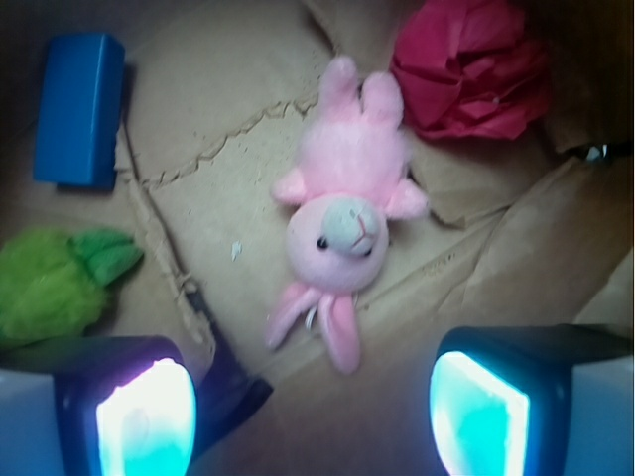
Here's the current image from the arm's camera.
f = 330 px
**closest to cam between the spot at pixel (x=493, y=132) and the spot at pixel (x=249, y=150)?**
spot at pixel (x=493, y=132)

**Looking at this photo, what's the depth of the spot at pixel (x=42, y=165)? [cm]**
12.9

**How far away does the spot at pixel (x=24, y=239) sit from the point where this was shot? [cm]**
11.2

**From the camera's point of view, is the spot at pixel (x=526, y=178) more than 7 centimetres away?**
yes

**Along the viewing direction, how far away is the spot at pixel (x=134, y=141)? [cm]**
14.1

